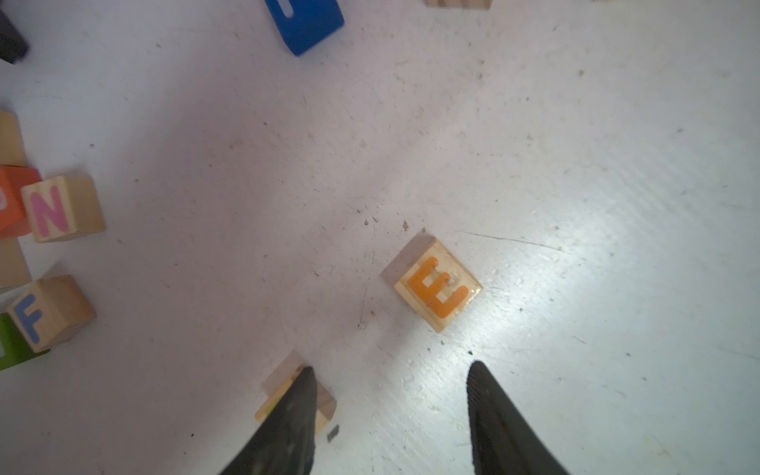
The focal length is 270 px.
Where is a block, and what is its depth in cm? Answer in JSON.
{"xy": [436, 285], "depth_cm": 12.2}
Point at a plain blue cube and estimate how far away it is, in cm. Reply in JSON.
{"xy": [315, 20], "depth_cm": 12.1}
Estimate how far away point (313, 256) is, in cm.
14.4
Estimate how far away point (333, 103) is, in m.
0.137
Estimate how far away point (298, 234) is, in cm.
14.4
